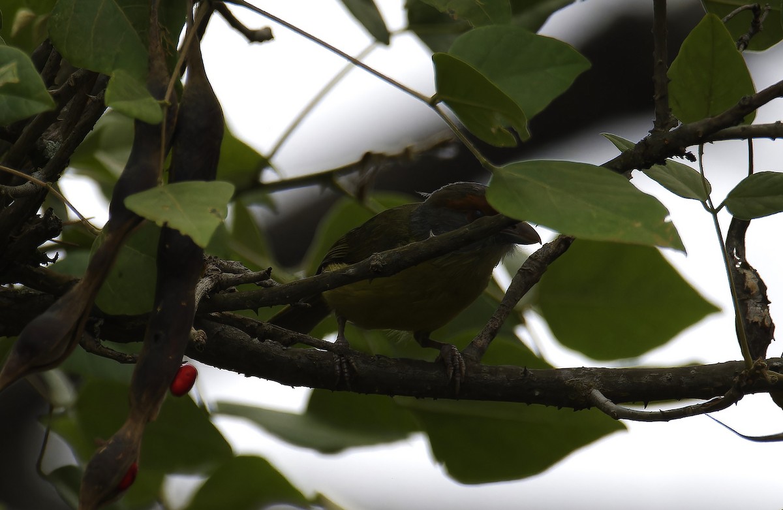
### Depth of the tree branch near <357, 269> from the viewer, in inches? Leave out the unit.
22.4

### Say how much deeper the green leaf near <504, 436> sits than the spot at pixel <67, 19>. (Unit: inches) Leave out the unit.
7.8

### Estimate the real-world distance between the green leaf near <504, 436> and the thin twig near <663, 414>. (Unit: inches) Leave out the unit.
7.5

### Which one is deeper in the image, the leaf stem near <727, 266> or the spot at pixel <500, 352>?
spot at pixel <500, 352>

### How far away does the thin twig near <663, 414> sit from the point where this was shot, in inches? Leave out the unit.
22.3

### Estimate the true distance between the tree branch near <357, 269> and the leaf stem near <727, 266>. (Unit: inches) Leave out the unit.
6.5

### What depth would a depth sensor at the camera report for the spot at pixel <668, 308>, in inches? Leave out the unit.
31.4

